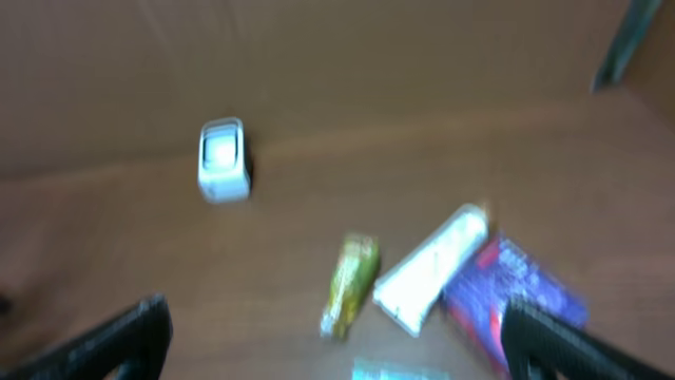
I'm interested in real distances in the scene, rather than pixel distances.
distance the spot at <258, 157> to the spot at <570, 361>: 715 millimeters
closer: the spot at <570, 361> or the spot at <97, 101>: The spot at <570, 361>
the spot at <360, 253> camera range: 493 millimeters
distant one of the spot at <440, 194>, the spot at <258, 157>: The spot at <258, 157>
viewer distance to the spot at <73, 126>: 735 millimeters
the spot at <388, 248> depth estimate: 545 millimeters
